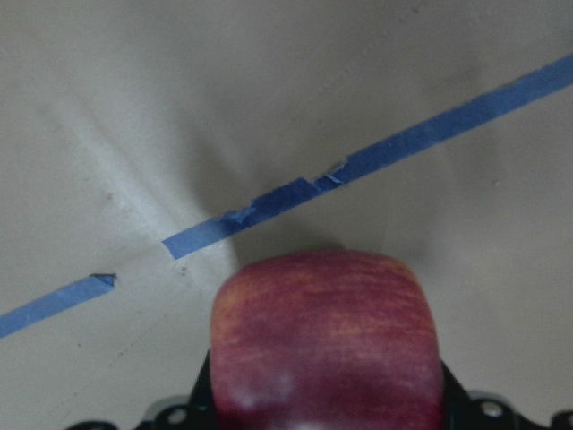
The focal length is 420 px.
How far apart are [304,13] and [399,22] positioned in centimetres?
2.7

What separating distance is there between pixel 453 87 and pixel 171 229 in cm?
10.8

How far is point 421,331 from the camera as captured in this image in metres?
0.130

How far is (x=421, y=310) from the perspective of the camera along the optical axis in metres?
0.139

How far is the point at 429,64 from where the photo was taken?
4.95 inches

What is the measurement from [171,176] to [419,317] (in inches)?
3.72

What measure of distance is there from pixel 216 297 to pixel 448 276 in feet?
0.311

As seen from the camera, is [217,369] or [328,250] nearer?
[217,369]

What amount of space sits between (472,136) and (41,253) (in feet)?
0.529

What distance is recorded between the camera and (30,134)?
13.2 cm

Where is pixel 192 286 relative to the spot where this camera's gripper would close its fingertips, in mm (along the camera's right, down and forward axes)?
(-51, -29, 9)

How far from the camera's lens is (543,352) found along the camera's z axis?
0.658 feet

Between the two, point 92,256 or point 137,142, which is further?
point 92,256

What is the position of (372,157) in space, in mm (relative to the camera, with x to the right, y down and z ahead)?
(28, -20, 141)

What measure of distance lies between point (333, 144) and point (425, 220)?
48 mm

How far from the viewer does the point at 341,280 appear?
138 millimetres

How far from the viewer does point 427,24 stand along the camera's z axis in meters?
0.120

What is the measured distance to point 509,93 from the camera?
0.131 m

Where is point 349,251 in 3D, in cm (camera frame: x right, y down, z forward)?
(2.3, 1.4, 15.7)

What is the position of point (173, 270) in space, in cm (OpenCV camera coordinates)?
(-4.5, 2.2, 16.4)

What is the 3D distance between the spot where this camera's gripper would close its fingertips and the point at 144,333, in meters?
0.078

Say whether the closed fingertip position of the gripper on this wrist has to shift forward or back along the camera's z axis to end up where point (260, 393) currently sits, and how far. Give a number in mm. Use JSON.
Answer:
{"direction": "back", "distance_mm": 37}

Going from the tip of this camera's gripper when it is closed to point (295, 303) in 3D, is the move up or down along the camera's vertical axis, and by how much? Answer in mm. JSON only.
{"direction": "up", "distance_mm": 30}

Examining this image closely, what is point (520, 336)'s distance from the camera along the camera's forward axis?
0.635 feet

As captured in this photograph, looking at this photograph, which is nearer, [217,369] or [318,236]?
[217,369]
